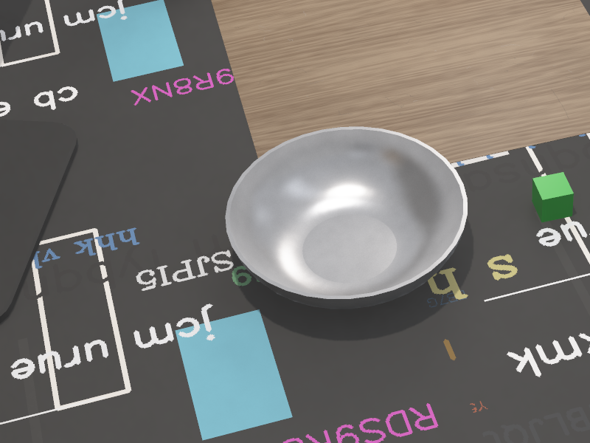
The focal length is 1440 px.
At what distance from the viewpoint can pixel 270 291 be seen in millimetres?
1038

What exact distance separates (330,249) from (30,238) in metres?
0.23

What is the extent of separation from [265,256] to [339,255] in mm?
55

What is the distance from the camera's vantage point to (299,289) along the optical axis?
1.02 meters

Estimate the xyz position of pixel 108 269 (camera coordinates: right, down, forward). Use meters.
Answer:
(-0.138, 0.035, 1.069)

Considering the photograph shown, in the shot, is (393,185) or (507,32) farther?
(507,32)

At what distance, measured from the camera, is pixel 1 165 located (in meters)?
1.15

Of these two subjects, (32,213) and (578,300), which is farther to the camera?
(32,213)

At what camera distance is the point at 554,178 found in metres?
1.06

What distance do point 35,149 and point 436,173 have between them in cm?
32.8

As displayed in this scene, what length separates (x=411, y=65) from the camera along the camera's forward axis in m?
1.20

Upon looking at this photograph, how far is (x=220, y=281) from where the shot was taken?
1049 millimetres

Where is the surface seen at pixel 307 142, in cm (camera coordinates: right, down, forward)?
(1.0, -5.9, 108.5)

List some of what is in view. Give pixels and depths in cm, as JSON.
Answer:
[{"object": "bowl", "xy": [346, 216], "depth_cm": 107.7}]

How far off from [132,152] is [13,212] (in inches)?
4.35

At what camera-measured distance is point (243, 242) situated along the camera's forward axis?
1036 mm

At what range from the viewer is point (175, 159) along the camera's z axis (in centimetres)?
114.7

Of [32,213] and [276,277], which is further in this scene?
[32,213]
